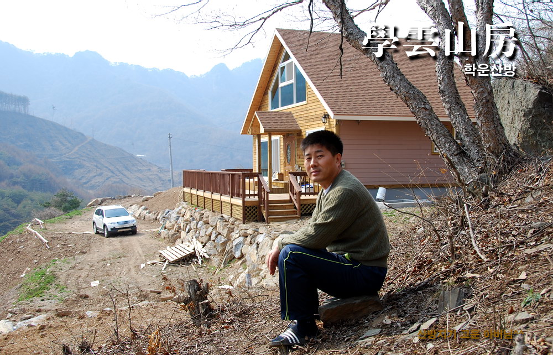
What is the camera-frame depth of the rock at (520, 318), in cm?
255.7
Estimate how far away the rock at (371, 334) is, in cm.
318.4
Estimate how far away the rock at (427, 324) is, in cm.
295.9
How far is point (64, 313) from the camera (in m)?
8.418
